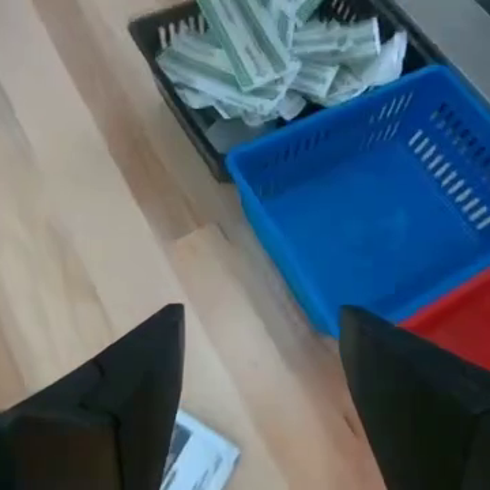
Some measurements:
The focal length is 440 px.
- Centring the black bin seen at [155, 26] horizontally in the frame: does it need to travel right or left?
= right
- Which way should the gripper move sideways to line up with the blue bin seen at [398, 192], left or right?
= right
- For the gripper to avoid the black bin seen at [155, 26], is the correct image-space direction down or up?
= down
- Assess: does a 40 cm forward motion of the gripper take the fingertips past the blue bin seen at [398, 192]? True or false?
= True.
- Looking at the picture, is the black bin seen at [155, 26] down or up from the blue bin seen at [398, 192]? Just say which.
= up
